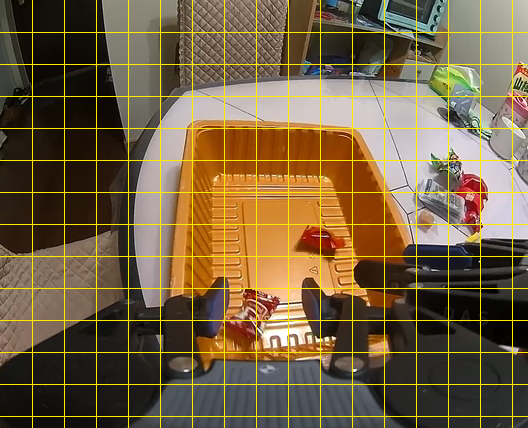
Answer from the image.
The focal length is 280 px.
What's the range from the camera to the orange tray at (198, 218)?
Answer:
about 26.4 centimeters
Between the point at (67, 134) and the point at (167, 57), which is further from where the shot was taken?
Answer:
the point at (67, 134)
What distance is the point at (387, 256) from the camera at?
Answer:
about 26.1 centimeters
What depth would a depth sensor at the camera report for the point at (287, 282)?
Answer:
about 27.9 centimeters
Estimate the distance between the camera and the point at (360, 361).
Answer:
about 6.0 centimeters
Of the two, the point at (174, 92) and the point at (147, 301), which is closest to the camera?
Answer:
the point at (147, 301)
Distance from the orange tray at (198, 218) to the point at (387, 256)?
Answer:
about 18.9 centimeters
